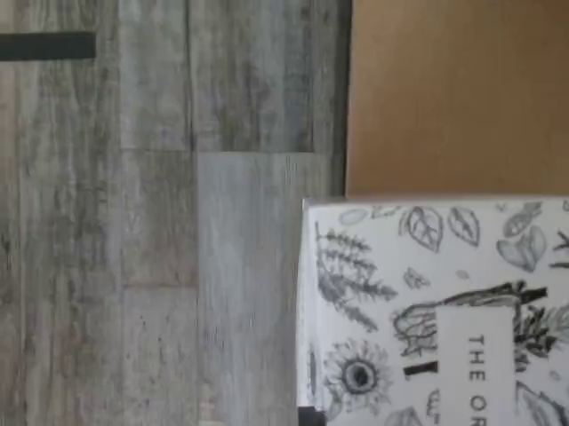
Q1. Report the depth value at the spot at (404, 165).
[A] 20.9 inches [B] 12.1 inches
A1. B

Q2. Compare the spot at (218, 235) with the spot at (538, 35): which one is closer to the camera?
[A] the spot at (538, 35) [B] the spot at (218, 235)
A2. A

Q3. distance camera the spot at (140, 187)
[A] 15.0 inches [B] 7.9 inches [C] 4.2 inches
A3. A

